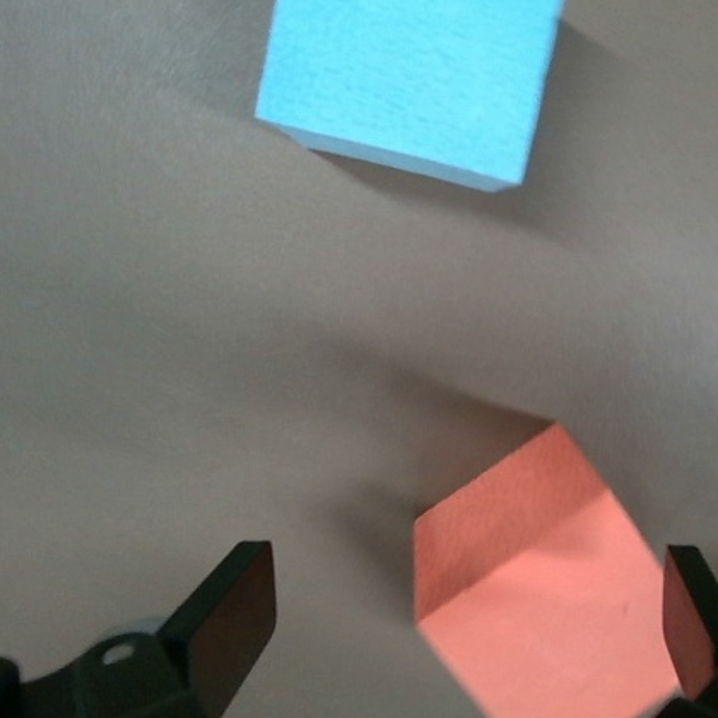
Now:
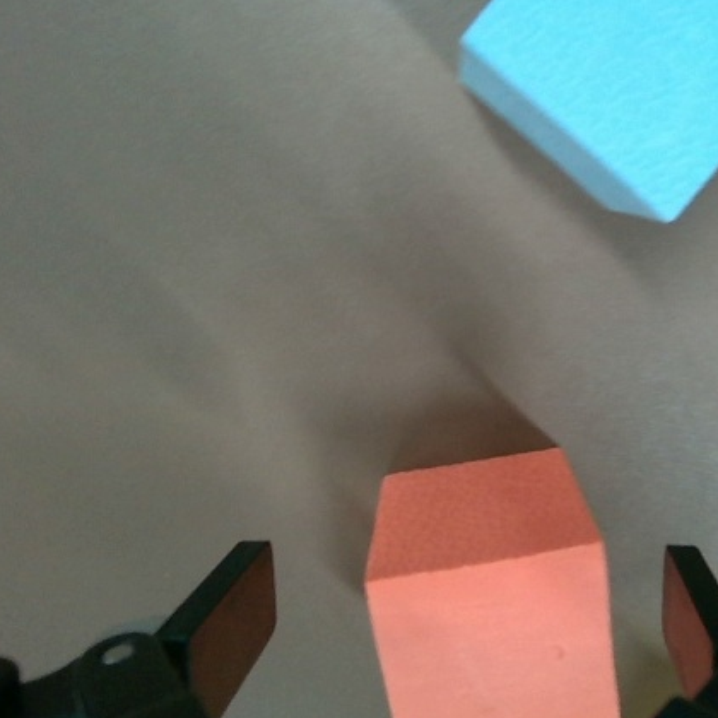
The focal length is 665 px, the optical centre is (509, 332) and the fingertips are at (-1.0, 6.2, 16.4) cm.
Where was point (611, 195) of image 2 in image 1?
[474, 181]
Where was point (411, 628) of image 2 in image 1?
[478, 646]
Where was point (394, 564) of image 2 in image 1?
[437, 596]
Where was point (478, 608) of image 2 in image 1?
[529, 601]
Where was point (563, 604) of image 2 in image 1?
[606, 564]
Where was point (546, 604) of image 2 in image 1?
[589, 571]
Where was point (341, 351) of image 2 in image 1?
[321, 428]
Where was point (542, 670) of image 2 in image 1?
[617, 630]
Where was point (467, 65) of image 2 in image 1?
[288, 132]
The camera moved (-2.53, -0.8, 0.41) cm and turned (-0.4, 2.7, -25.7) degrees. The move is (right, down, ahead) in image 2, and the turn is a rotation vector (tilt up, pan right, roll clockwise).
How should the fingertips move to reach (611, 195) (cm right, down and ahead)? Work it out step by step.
Same point in image 1: (474, 181)
Lens distortion: small
With the camera's turn undone = (474, 181) rotated by (0.4, -2.7, 25.7) degrees = (514, 169)
Disparity in x = 514 - 611 = -97 px
Pixels from centre = 514 - 509 = 5 px
Depth = (focal length * move right - pixels from centre * move ahead) / disparity = (665 * (-2.53) - 5 * 0.41) / (-97) = (-1682.45 - 2.05) / (-97) = -1684.5 / (-97) = 17.4 cm
Right of the camera = (x - centre x) * depth / focal length = (611 - 509) * 17.4 / 665 = 2.7 cm
Down from the camera = (y - centre y) * depth / focal length = (195 - 332) * 17.4 / 665 = -3.6 cm
From the fingertips = (right, down, depth) - fingertips = (2.7, -3.6, 17.4) - (-1.0, 6.2, 16.4) = (3.7, -9.8, 1.0) cm
Between the fingers? no
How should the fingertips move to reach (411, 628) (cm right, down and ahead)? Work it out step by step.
Same point in image 1: (478, 646)
Lens distortion: small
With the camera's turn undone = (478, 646) rotated by (0.4, -2.7, 25.7) degrees = (315, 591)
Disparity in x = 315 - 411 = -96 px
Pixels from centre = 315 - 509 = -194 px
Depth = (focal length * move right - pixels from centre * move ahead) / disparity = (665 * (-2.53) - (-194) * 0.41) / (-96) = (-1682.45 - (-79.54)) / (-96) = -1602.91 / (-96) = 16.7 cm
Right of the camera = (x - centre x) * depth / focal length = (411 - 509) * 16.7 / 665 = -2.5 cm
Down from the camera = (y - centre y) * depth / focal length = (628 - 332) * 16.7 / 665 = 7.4 cm
From the fingertips = (right, down, depth) - fingertips = (-2.5, 7.4, 16.7) - (-1.0, 6.2, 16.4) = (-1.5, 1.2, 0.3) cm
Between the fingers? maybe
